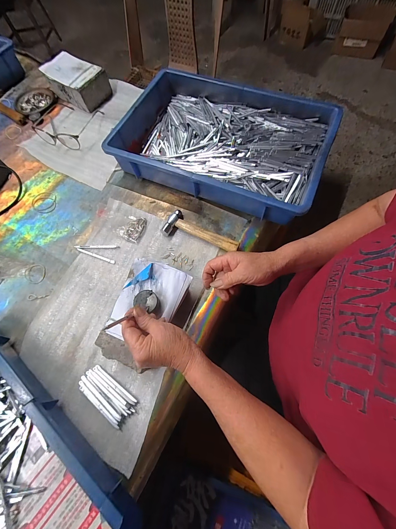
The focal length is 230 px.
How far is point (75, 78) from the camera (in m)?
0.599
